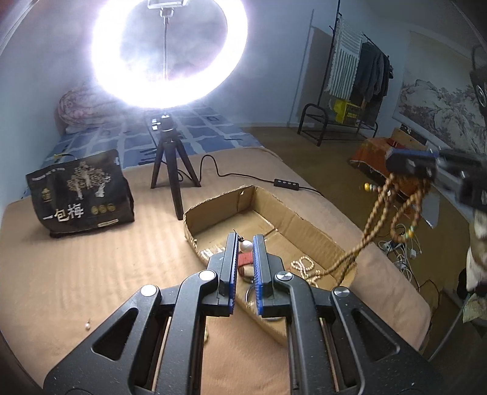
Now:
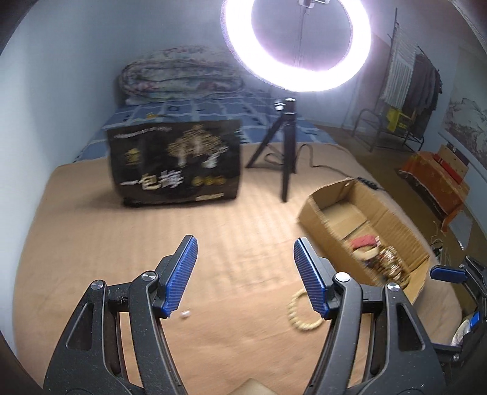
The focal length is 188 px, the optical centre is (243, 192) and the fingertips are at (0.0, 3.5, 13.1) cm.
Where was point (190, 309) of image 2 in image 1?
[90, 322]
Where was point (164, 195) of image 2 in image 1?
[75, 225]
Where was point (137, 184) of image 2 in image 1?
[54, 218]
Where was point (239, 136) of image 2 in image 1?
[119, 164]
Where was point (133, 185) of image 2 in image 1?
[51, 219]
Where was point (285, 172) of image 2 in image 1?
[173, 190]
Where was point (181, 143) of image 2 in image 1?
[75, 179]
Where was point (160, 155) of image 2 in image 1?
[64, 191]
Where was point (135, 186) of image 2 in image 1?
[54, 219]
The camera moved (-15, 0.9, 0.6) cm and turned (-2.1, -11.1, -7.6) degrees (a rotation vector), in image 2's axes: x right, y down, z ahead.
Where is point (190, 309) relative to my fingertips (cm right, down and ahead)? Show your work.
In image 1: (90, 322)
Lens distortion: too large to triangulate
Estimated depth: about 20.2 cm
Right of the camera: about -7.0 cm
Down from the camera: about 15.2 cm
Offset = (right, down, depth) - fingertips = (-7.0, 15.2, 20.2) - (0.0, 3.5, 13.1) = (-7.0, 11.7, 7.1) cm
Between the fingers? no
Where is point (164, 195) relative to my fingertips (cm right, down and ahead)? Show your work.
In image 1: (75, 225)
Lens distortion: too large to triangulate
Estimated depth: about 31.8 cm
Right of the camera: about -14.3 cm
Down from the camera: about 0.7 cm
Offset = (right, down, depth) - fingertips = (-14.3, 0.7, 31.8) - (0.0, 3.5, 13.1) = (-14.3, -2.8, 18.7) cm
Between the fingers? no
